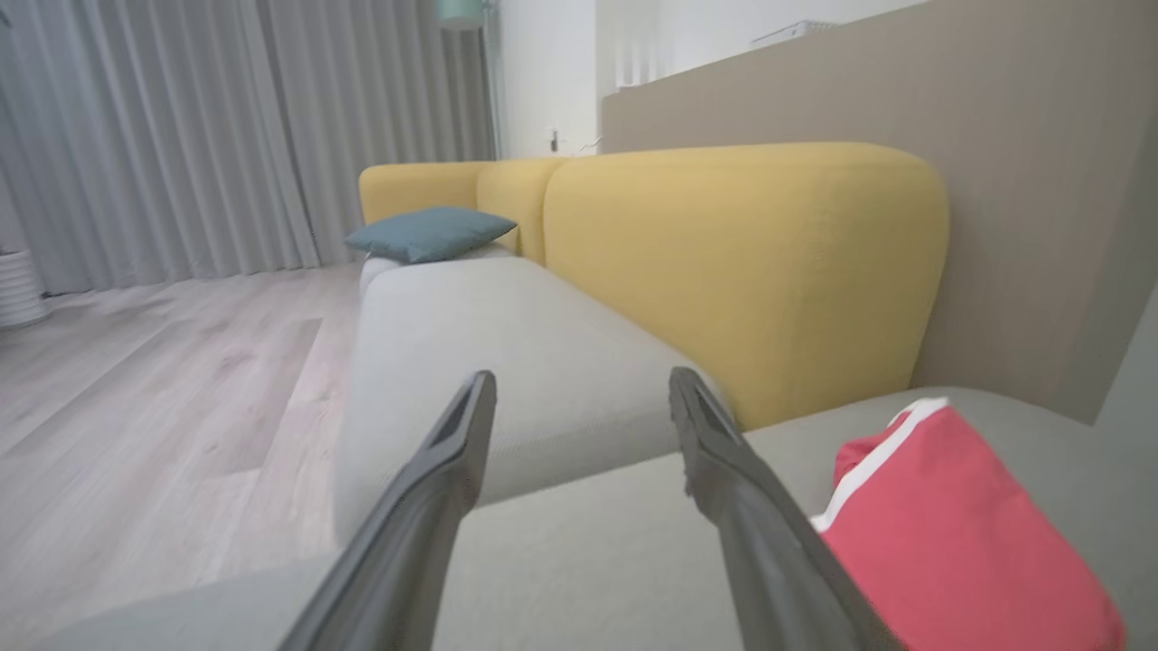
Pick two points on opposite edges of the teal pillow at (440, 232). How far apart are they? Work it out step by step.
Physical size ≈ 55.0 cm
Edge pixels: (360, 250), (507, 219)
Apparent size = √((507 − 360)² + (250 − 219)²) = 150 px
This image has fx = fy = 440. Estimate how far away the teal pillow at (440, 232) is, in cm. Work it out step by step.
Distance = focal length × physical size ÷ apparent size = 440 × 55.0 ÷ 150 = 161.3 cm
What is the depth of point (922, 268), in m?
0.63
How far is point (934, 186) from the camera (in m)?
0.61
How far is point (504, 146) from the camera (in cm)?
307.6
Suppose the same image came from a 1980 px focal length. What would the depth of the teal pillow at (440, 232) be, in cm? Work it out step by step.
Distance = focal length × physical size ÷ apparent size = 1980 × 55.0 ÷ 150 = 726.0 cm
